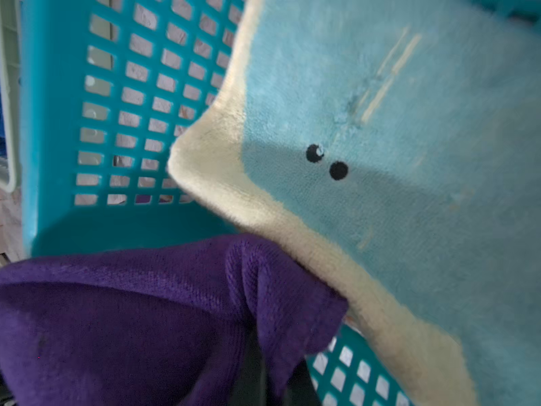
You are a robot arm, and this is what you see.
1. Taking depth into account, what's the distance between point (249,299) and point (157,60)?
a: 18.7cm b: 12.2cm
b
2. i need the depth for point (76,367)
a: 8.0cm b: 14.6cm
a
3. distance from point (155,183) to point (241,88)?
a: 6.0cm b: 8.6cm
b
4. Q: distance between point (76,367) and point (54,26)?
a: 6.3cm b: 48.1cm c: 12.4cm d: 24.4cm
c
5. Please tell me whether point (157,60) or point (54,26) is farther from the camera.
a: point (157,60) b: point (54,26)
a
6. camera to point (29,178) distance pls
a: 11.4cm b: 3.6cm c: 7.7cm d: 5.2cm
a
